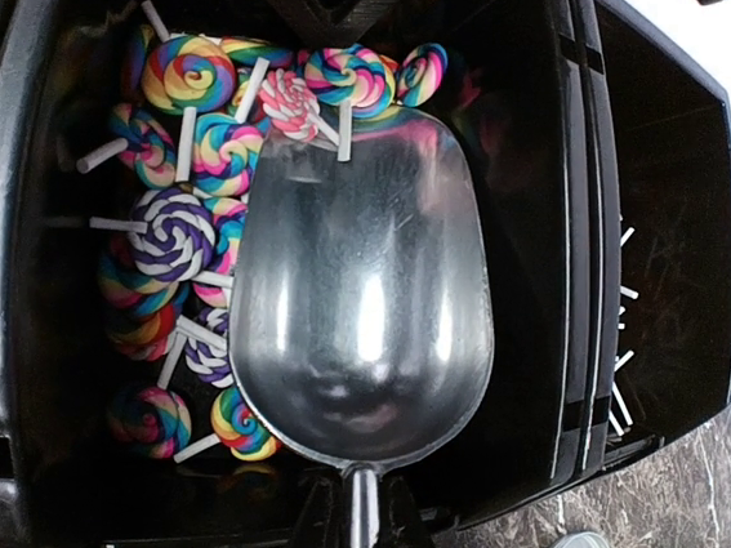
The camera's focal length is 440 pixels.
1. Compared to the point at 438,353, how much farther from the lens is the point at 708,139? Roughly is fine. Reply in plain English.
The depth gap between the point at 438,353 and the farther point at 708,139 is 5 cm.
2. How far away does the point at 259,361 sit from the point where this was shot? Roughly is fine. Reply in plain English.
From the lens, the point at 259,361 is about 10 cm away.
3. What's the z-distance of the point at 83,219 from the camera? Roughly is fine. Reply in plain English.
The point at 83,219 has a depth from the camera of 9 cm.
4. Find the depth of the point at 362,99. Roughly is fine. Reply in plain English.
In this image, the depth of the point at 362,99 is roughly 12 cm.
